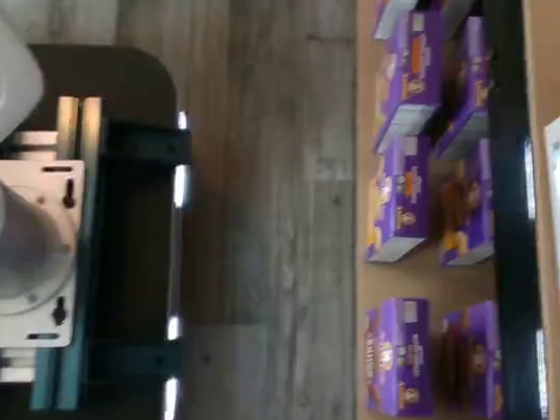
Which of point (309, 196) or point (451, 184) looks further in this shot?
point (309, 196)

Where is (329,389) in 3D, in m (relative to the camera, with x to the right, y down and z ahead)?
(0.080, 0.288, 1.008)

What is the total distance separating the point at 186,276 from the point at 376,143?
380mm

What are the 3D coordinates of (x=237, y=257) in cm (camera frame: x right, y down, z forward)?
(-7.1, 8.0, 105.8)

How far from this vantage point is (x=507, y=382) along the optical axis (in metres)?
0.364

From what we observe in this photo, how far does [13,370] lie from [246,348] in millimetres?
427

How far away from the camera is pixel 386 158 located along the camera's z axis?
2.849 feet

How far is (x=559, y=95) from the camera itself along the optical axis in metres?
0.350

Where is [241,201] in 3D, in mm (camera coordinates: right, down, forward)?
(-66, -15, 1084)

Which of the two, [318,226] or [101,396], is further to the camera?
[318,226]

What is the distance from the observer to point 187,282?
1.044 m

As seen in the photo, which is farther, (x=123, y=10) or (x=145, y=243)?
(x=123, y=10)

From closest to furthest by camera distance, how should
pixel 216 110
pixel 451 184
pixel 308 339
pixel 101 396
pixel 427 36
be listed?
pixel 101 396 < pixel 427 36 < pixel 451 184 < pixel 308 339 < pixel 216 110

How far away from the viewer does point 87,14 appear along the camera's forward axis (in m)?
1.164

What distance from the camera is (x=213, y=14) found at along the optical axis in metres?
1.174

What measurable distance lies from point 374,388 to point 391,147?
1.074 feet

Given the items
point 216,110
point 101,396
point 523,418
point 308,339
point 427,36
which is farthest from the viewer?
point 216,110

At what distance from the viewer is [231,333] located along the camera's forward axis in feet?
3.362

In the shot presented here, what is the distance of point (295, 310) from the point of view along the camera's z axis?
1038mm

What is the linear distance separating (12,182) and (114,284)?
0.492 feet

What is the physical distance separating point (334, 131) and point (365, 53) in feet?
0.464

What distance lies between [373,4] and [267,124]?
0.281 m

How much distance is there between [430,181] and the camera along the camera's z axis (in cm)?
103.3
